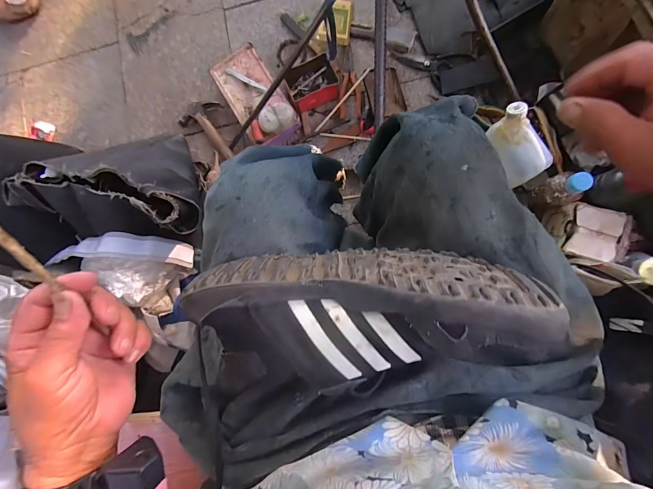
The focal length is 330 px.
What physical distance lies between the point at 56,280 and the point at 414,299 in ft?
0.76

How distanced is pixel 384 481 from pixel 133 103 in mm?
931

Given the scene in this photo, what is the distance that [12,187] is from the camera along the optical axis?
60.2 cm

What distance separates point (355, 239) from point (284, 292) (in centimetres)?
15.7

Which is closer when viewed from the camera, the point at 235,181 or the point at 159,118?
the point at 235,181

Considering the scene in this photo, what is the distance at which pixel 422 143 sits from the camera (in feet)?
0.94

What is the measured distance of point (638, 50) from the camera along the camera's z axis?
20.8 cm

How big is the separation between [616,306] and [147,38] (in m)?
1.14

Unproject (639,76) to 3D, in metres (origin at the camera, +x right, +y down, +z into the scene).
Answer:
(0.199, -0.108, 0.208)

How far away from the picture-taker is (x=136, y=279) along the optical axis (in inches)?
22.86

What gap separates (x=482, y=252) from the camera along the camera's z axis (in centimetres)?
27.3

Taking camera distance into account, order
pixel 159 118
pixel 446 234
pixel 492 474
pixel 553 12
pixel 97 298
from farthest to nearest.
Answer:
1. pixel 159 118
2. pixel 553 12
3. pixel 446 234
4. pixel 97 298
5. pixel 492 474

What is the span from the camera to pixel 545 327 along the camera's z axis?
204mm

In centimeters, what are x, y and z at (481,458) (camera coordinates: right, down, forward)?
(10.7, 14.8, 22.6)

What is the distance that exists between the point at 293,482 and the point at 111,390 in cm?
14.8

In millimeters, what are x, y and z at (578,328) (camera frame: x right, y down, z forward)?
(232, 77, 301)

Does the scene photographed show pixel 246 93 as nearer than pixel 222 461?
No

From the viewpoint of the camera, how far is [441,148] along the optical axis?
0.910ft

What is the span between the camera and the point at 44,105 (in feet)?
2.76

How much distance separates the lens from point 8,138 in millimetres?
621

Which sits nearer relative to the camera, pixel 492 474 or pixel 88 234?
pixel 492 474

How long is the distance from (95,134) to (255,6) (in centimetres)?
50.1

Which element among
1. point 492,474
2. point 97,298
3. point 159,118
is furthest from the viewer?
point 159,118
